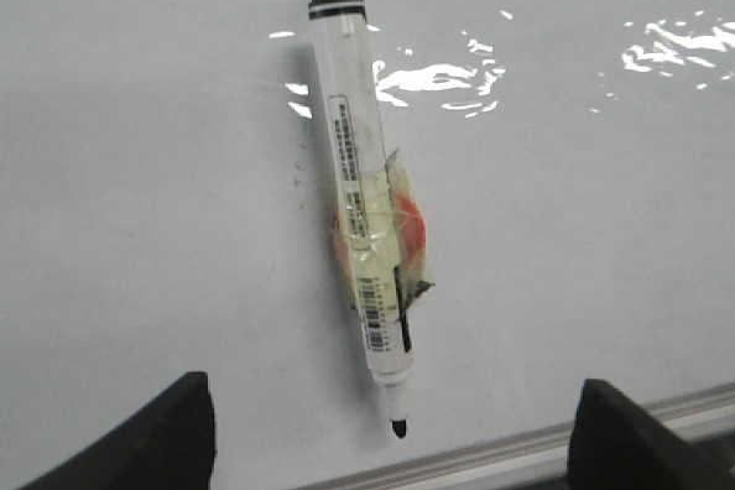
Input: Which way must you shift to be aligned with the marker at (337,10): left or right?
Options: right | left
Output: left
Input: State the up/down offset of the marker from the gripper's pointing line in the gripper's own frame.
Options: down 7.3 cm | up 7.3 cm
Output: up 7.3 cm
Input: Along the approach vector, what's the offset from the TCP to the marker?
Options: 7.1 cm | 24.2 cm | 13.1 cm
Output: 7.1 cm
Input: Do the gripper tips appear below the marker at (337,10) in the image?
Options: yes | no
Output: yes
